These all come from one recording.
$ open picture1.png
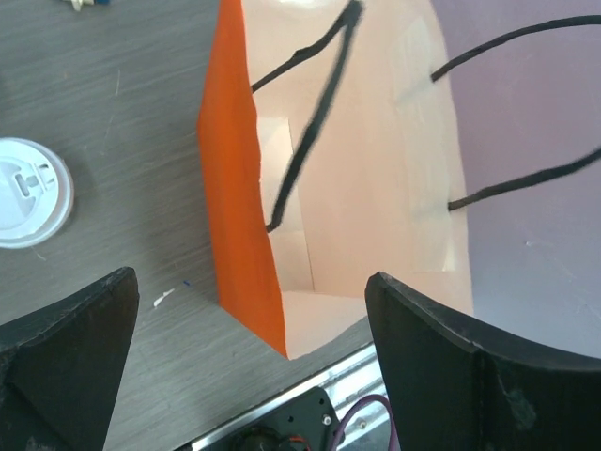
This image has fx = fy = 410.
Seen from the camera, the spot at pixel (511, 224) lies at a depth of 0.41 m.
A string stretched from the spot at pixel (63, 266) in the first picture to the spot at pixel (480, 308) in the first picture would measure 0.47 m.
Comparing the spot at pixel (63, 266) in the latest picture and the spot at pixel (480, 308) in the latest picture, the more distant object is the spot at pixel (480, 308) in the latest picture.
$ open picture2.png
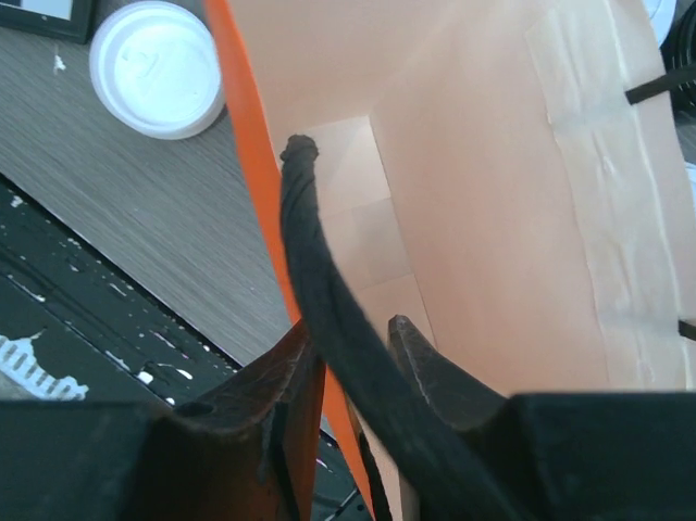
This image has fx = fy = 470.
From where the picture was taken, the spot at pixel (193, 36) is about 0.35 m away.
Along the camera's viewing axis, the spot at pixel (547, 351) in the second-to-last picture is 0.08 m out.
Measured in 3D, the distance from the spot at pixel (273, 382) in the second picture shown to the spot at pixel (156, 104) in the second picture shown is 0.33 m.
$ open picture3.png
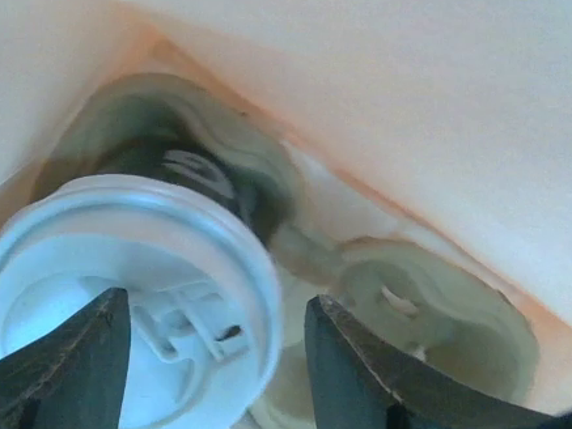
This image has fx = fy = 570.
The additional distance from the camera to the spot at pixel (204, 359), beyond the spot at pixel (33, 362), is 0.08 m.
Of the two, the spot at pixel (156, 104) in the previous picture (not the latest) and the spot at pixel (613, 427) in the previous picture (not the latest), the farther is the spot at pixel (156, 104) in the previous picture (not the latest).
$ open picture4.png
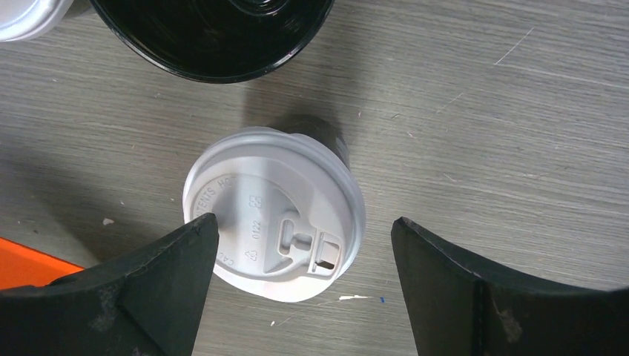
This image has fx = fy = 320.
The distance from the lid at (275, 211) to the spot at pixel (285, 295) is 0.05 m.
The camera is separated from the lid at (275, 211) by 0.14 m.
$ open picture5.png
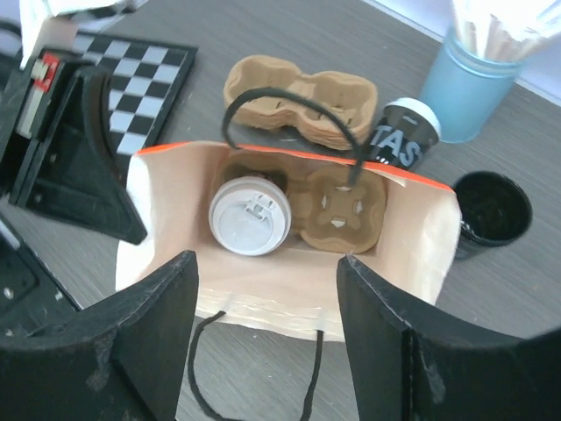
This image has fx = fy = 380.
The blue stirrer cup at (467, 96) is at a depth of 0.49 m.
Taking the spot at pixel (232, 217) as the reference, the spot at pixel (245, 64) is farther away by 0.16 m.
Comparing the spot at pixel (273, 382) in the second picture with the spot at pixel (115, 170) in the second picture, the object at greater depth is the spot at pixel (115, 170) in the second picture.
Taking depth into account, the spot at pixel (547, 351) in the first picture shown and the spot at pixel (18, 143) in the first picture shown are 0.36 m apart.
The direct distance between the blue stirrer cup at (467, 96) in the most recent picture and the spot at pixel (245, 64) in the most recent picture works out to 0.31 m.
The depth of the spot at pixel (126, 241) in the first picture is 0.42 m.
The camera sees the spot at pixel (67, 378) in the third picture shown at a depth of 0.09 m.
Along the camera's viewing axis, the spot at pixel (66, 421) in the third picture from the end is 0.09 m out.
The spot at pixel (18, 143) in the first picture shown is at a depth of 0.30 m.
